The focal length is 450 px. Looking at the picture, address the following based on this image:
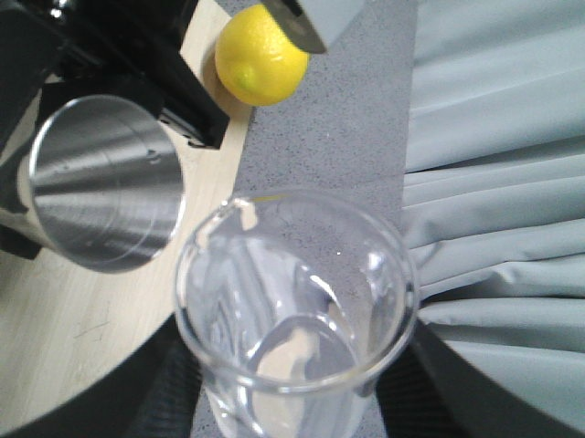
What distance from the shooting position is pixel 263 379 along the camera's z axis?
8.6cm

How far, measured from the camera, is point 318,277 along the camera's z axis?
0.123 metres

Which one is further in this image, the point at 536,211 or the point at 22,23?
the point at 536,211

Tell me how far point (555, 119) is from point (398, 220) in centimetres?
22.1

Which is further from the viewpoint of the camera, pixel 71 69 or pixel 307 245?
pixel 71 69

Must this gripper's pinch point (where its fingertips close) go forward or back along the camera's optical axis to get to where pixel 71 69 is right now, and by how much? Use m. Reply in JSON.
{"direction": "forward", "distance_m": 0.033}

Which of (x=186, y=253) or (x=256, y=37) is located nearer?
(x=186, y=253)

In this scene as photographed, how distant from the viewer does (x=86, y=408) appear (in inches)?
2.67

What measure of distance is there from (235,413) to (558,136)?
1.870 feet

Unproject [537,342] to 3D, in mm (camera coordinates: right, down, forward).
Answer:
(248, 137, 464)

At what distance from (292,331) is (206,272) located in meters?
0.036

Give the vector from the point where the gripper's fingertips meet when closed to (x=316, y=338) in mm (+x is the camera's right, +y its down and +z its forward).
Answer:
(5, 5, 10)

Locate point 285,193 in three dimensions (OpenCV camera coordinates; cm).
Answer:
(-0.3, -0.4, 11.3)

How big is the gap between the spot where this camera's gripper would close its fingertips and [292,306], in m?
0.012

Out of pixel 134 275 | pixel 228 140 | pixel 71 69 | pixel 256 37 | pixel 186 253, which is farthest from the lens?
pixel 228 140

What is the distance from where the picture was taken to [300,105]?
450mm

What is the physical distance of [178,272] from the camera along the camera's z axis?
100 millimetres

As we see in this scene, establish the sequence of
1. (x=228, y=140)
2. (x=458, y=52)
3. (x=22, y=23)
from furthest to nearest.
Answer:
(x=458, y=52) > (x=228, y=140) > (x=22, y=23)

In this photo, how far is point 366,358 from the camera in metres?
0.096

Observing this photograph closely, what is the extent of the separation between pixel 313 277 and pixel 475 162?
0.549 m

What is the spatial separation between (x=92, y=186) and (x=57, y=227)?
0.65 inches

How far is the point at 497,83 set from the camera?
2.059ft

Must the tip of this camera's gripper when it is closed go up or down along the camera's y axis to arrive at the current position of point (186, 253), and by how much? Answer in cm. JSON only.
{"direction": "up", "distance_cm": 2.2}

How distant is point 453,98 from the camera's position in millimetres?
654

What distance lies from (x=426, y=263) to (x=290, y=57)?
0.362 m

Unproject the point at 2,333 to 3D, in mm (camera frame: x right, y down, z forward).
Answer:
(-136, 58, 210)

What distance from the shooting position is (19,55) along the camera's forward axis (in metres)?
0.130
